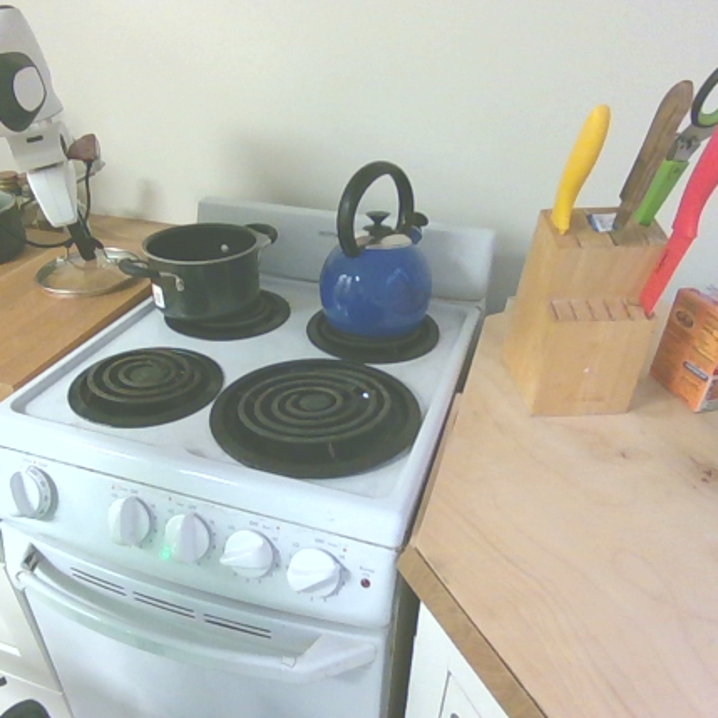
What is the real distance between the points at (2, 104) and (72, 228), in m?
0.24
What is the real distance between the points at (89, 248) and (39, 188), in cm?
15.7
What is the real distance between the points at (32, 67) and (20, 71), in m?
0.03
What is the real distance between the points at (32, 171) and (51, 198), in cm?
3.9
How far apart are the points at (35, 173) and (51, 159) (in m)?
0.03
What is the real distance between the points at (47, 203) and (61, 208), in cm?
1.7
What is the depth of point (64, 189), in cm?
85.9
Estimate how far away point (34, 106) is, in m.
0.79
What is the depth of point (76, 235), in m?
0.98
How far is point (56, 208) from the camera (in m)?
0.87
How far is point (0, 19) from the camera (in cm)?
77.3
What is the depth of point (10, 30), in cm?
78.3
